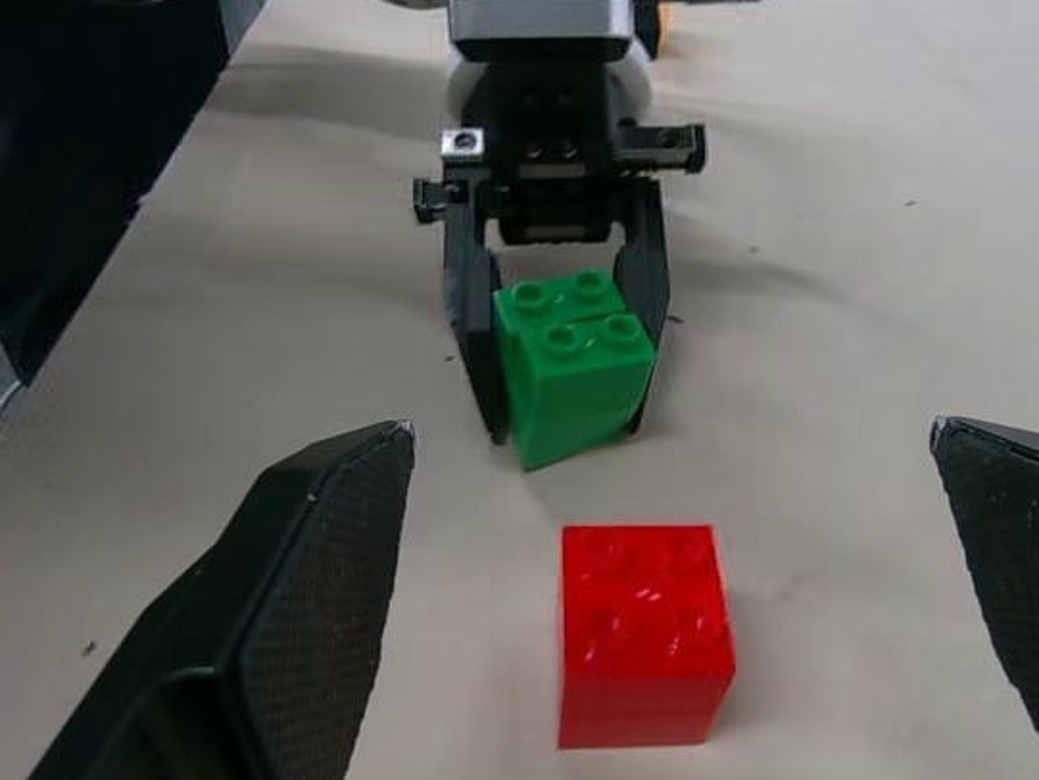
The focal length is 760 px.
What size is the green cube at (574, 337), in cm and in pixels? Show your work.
Actual span ≈ 4.6 cm
Edges: (564, 277), (592, 445)
Apparent span = √((592 − 564)² + (445 − 277)²) = 170 px
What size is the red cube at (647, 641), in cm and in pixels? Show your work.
Actual span ≈ 4.4 cm
Edges: (647, 527), (647, 744)
Apparent span = 744 − 527 = 217 px
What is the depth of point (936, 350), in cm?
24.4
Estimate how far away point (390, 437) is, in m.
0.09
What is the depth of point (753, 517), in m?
0.19
